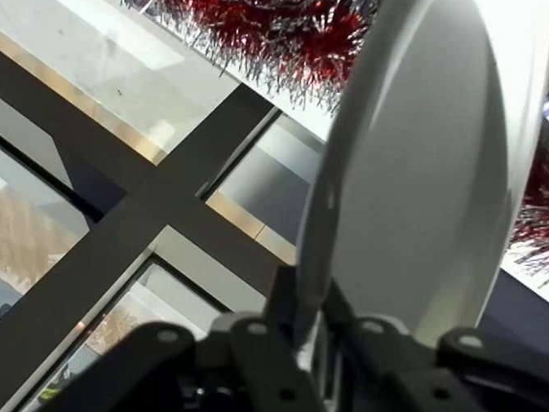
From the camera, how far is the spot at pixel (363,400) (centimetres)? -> 12.1cm
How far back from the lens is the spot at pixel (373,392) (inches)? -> 4.5in
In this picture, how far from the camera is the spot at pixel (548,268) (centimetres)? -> 40.5cm
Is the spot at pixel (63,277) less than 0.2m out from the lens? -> No
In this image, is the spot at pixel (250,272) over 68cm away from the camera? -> No
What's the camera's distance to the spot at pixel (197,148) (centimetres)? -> 61.6cm
